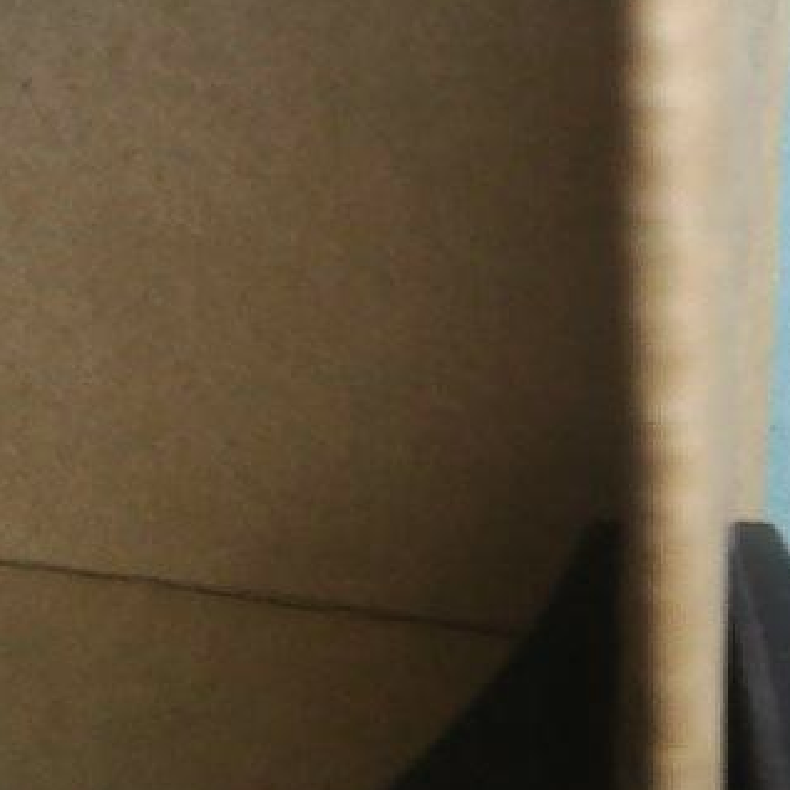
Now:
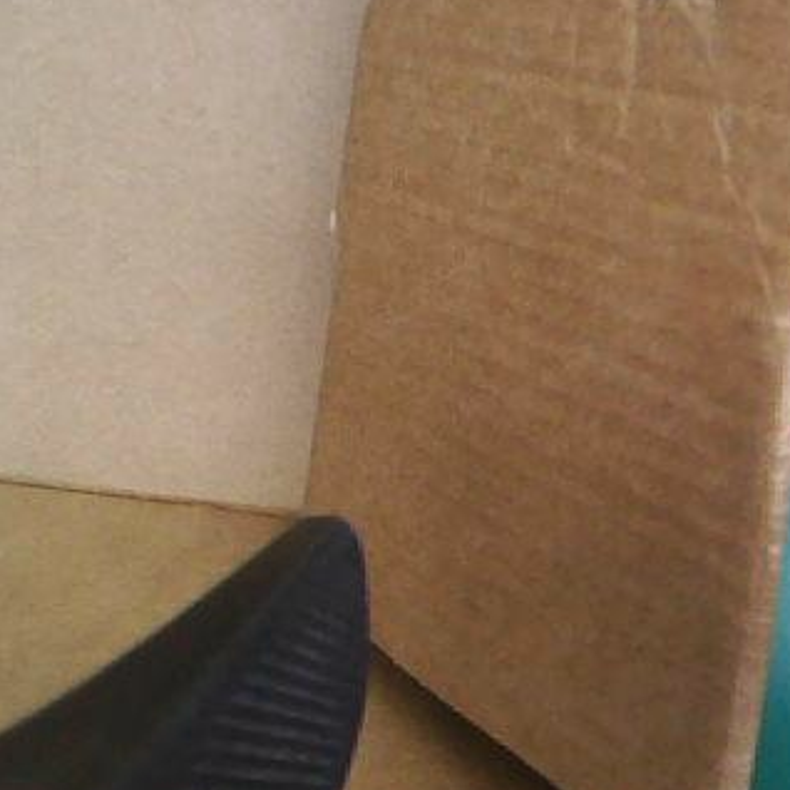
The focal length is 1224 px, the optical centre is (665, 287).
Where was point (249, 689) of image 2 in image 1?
on the gripper
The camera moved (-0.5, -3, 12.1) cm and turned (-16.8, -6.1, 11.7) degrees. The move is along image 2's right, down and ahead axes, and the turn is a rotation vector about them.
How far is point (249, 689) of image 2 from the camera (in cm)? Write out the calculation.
In image 1: it moves with the camera, so can't triangulate
Estimated depth ≈ 9.2 cm
